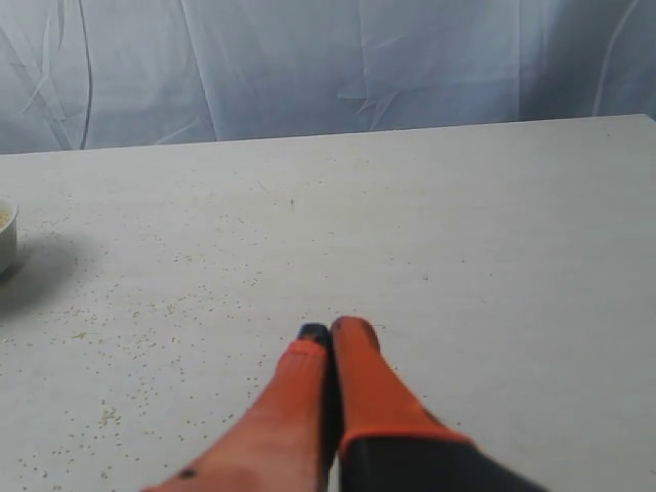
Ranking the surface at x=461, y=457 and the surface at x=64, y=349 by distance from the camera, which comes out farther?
The surface at x=64, y=349 is further away.
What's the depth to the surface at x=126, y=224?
Its depth is about 20.7 in.
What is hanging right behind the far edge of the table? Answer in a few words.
A creased, grey-blue sheet
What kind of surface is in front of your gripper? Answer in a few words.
A pale, flat tabletop with crumbs
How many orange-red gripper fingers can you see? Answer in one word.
Two
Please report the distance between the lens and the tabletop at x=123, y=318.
Somewhere near 16.0 in.
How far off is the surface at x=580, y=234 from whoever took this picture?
17.6 in or so.
